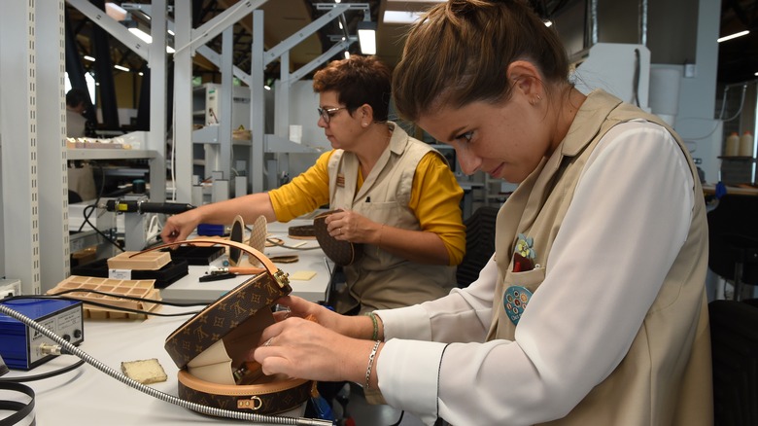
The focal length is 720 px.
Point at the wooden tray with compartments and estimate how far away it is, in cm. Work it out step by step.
Position in the image: (111, 296)
Opposite edges: (49, 290), (159, 300)
Size in pixels = sqrt((159 - 49)^2 + (300 - 290)^2) = 110 px
Physical size: about 21.1 cm
Depth = focal length * physical size / size in pixels = 720 * 21.1 / 110 = 138.1 cm
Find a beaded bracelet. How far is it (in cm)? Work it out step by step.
Position in the image: (370, 364)
Opposite edges: (364, 388), (376, 340)
Size in pixels = sqrt((376 - 364)^2 + (388 - 340)^2) = 49 px
Physical size: about 6.6 cm
Depth = focal length * physical size / size in pixels = 720 * 6.6 / 49 = 97.0 cm
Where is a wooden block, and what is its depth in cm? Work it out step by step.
Position in the image: (140, 261)
Opposite edges: (108, 263), (170, 259)
Size in pixels = sqrt((170 - 108)^2 + (263 - 259)^2) = 62 px
Physical size: about 13.3 cm
Depth = focal length * physical size / size in pixels = 720 * 13.3 / 62 = 154.5 cm
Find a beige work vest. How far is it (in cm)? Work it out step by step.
Position in the image: (669, 318)
Opposite edges: (558, 149), (680, 423)
Size in pixels = sqrt((680 - 558)^2 + (423 - 149)^2) = 300 px
Physical size: about 37.9 cm
Depth = focal length * physical size / size in pixels = 720 * 37.9 / 300 = 91.0 cm
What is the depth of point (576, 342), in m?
0.87
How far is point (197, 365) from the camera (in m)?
0.96
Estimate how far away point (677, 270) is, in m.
0.90
